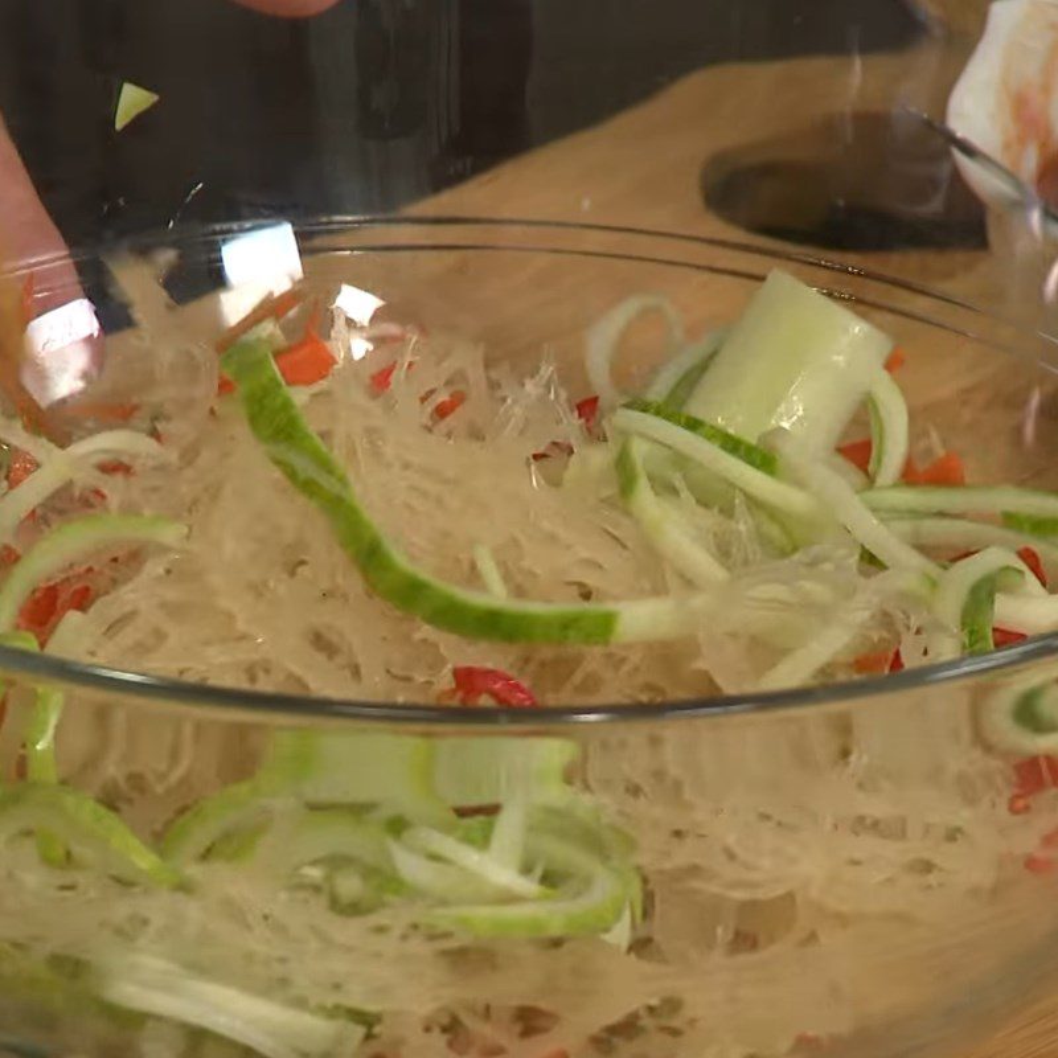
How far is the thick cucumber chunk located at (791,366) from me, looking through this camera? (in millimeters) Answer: Maybe 478 mm.
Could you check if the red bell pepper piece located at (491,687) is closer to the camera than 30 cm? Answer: no
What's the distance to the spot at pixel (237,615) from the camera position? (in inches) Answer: I'd say 15.7 in.
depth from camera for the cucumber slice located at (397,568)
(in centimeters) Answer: That's 40.0 cm.
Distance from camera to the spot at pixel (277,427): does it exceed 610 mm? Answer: no
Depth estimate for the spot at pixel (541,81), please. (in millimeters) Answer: Roughly 561 mm.
